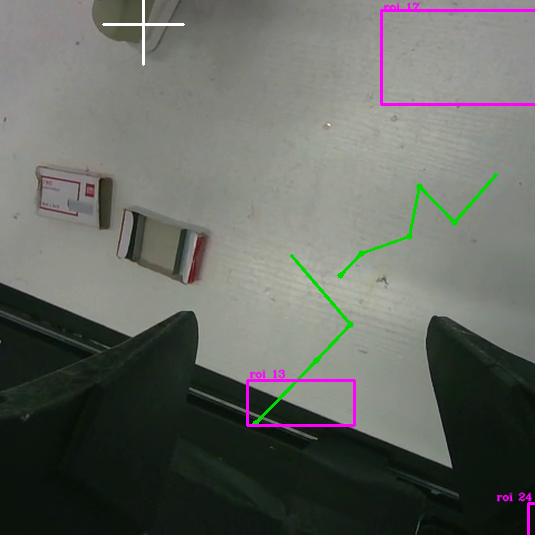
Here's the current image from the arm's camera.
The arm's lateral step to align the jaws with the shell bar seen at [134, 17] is 0.117 metres to the left.
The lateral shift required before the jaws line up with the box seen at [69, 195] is 0.192 metres to the left.
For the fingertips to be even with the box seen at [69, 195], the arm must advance 0.179 metres.
